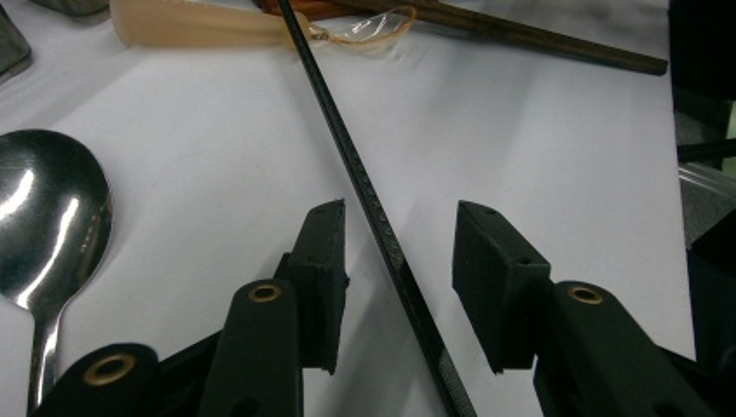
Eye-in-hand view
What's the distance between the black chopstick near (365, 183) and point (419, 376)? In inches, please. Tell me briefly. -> Straight-line distance, the black chopstick near (365, 183) to point (419, 376): 2.5 inches.
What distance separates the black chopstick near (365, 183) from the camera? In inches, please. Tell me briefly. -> Seen from the camera, the black chopstick near (365, 183) lies at a depth of 5.1 inches.
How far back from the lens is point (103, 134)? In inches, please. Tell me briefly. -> In this image, the depth of point (103, 134) is roughly 5.4 inches.
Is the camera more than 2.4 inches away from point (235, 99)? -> yes
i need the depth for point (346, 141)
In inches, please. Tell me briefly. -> Relative to the camera, point (346, 141) sits at a depth of 5.5 inches.
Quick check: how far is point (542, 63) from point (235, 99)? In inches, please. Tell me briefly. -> The vector from point (542, 63) to point (235, 99) has a length of 6.0 inches.
